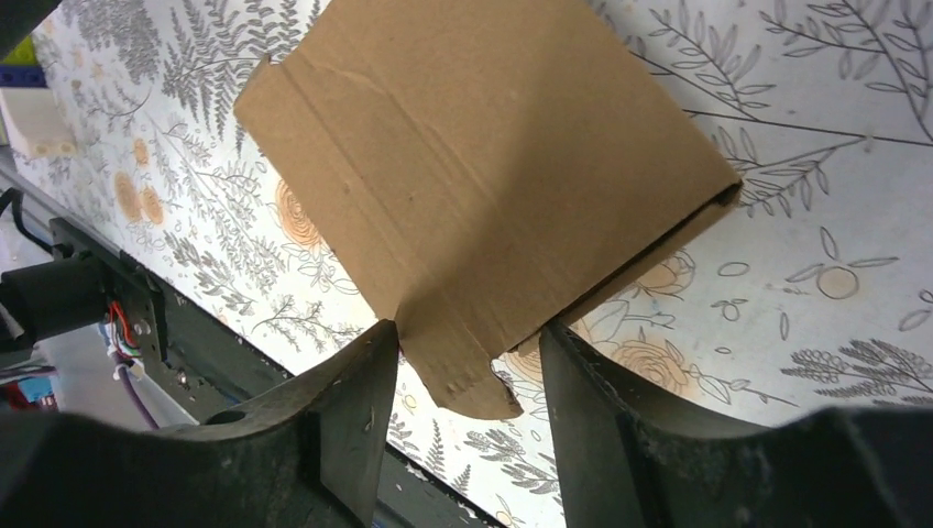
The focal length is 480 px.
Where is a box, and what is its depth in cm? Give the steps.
Pixel: (503, 173)
Edge pixels: (350, 274), (617, 38)
Size in the image = sqrt((617 - 350)**2 + (274 - 38)**2) = 356 px
Actual size ~ 10.4 cm
Distance = focal length * actual size / size in the image = 480 * 10.4 / 356 = 14.0 cm
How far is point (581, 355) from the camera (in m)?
0.107
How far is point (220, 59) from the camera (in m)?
0.255
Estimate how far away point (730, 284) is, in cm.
14.6
